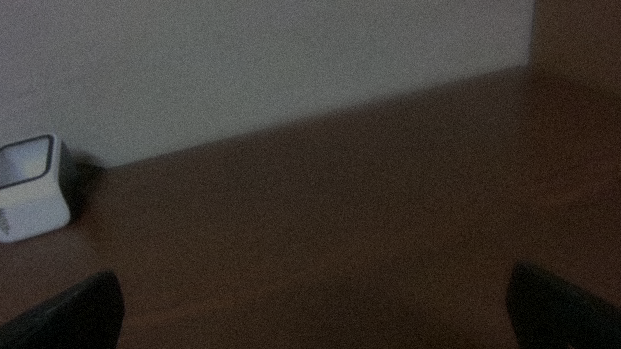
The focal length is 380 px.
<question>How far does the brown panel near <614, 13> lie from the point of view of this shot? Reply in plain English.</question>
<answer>Approximately 49.2 centimetres.</answer>
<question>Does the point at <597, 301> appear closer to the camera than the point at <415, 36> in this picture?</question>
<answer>yes</answer>
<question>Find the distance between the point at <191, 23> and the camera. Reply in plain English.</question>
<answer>Estimated at 50.3 centimetres.</answer>
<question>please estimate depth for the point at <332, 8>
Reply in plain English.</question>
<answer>The depth is 53.5 centimetres.</answer>
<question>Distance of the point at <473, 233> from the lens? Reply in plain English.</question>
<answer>33.7 centimetres from the camera.</answer>
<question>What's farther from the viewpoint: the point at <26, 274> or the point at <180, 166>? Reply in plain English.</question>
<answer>the point at <180, 166></answer>
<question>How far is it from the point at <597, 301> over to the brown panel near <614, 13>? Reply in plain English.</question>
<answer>Around 59.3 centimetres, point to point.</answer>
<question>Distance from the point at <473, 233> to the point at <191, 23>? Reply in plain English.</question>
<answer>Approximately 43.1 centimetres.</answer>
